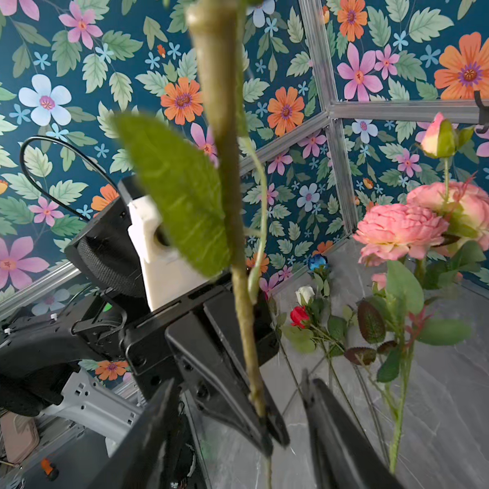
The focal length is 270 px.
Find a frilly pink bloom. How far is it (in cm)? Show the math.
Location: (400, 230)
Endpoints: (397, 203), (404, 255)
Size in pixels = sqrt((404 - 397)**2 + (255 - 203)**2) = 52 px
True size ~ 4.4 cm
Depth = focal length * true size / size in pixels = 270 * 4.4 / 52 = 22.8 cm
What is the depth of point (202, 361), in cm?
14.6
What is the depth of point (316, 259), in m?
0.85
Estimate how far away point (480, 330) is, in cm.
57.8
